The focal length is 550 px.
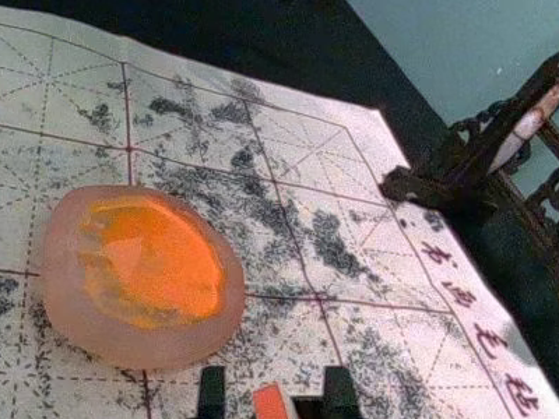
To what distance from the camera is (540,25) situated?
1.720 feet

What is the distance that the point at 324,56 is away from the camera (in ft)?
1.935

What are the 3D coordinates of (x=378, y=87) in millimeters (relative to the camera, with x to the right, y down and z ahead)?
(104, -130, 593)

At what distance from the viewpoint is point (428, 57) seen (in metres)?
0.646

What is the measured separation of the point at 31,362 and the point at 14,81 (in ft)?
0.623

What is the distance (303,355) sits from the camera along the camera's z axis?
0.269 meters

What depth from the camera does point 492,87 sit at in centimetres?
56.1

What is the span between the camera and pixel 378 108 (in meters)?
0.548

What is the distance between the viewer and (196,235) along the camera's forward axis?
27.2 cm

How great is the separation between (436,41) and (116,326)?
0.544 meters

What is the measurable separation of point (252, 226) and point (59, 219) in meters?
0.116

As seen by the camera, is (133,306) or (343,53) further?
(343,53)

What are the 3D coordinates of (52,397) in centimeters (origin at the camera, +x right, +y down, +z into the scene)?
(-8.4, 7.0, 19.9)

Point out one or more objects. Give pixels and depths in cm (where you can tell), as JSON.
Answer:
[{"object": "dish", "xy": [71, 331], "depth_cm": 21.2}, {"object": "block", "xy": [274, 415]}]

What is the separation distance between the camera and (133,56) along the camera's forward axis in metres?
0.405

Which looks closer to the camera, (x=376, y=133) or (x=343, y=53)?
(x=376, y=133)

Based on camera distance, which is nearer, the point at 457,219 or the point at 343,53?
the point at 457,219

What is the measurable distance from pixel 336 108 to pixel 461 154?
0.447 ft
